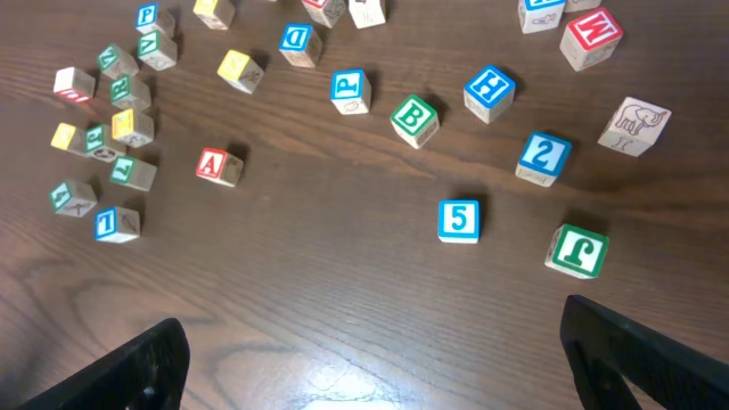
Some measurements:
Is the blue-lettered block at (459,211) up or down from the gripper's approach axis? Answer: down
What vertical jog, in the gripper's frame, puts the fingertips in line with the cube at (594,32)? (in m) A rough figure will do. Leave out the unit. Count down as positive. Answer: -0.07
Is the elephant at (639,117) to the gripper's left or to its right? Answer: right
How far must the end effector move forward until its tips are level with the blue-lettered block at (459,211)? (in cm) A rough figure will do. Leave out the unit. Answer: 18
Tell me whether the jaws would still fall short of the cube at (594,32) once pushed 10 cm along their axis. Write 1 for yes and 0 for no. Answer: 1
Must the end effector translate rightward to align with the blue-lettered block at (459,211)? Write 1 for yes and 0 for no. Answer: 1
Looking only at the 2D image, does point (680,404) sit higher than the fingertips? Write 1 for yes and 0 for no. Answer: 0
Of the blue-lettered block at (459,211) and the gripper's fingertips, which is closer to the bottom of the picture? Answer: the gripper's fingertips
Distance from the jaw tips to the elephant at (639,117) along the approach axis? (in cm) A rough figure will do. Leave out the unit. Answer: 19
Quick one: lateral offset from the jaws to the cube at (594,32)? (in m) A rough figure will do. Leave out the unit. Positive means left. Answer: -0.18
